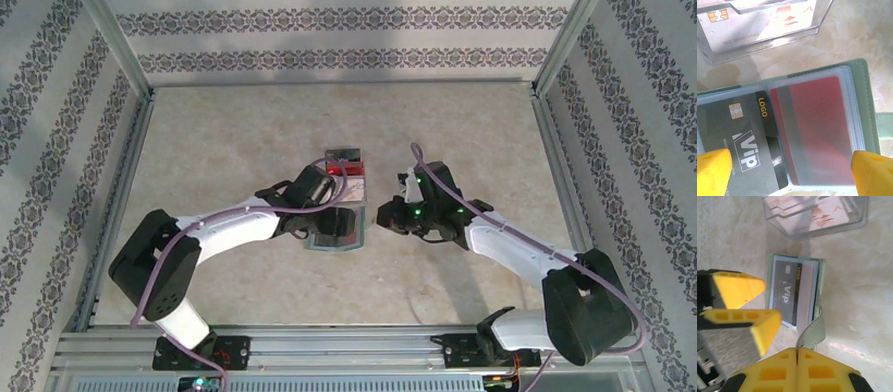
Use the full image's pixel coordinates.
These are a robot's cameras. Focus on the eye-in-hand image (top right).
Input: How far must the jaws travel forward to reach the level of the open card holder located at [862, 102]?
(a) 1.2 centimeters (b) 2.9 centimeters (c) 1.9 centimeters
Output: b
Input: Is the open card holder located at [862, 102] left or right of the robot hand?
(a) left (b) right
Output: b
